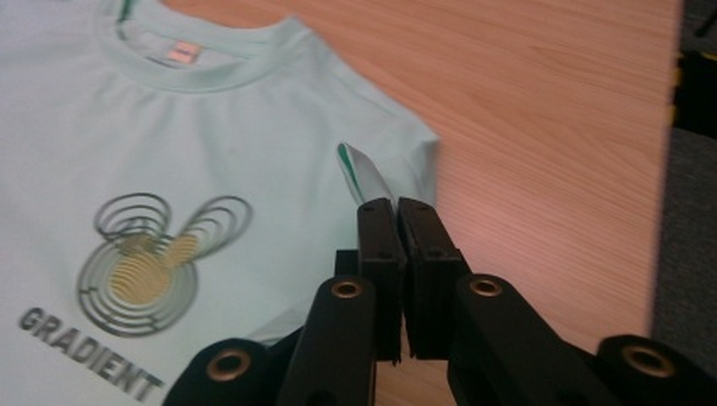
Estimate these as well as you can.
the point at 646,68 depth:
21.8 cm.
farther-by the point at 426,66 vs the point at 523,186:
3.7 cm.
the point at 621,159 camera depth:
18.7 cm.
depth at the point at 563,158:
18.7 cm.
